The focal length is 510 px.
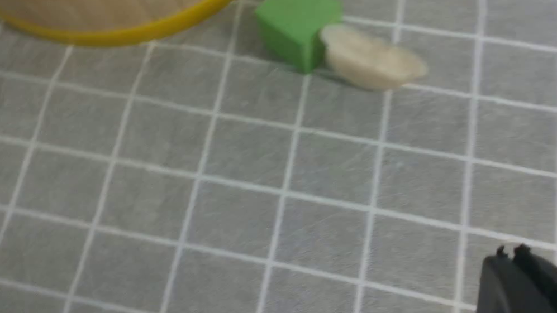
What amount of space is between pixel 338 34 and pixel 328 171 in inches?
2.96

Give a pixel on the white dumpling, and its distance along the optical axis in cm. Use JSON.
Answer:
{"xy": [371, 58], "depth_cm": 27.7}

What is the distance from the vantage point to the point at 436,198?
0.27 m

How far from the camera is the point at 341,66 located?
0.28 m

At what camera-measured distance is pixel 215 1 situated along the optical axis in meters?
0.32

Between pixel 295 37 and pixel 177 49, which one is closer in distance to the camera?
pixel 295 37

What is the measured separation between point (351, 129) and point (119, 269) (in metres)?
0.15

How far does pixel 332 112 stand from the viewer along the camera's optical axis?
0.954 ft

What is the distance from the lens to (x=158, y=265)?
0.886ft

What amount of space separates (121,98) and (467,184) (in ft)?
0.67

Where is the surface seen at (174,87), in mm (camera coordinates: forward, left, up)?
(306, 61, 41)

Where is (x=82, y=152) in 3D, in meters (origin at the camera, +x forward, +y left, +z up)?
(0.297, 0.110, 0.002)

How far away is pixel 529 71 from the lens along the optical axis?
28.8cm

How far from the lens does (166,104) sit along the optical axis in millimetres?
303

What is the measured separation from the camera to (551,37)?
29.5 centimetres

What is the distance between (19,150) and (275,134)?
0.15 m
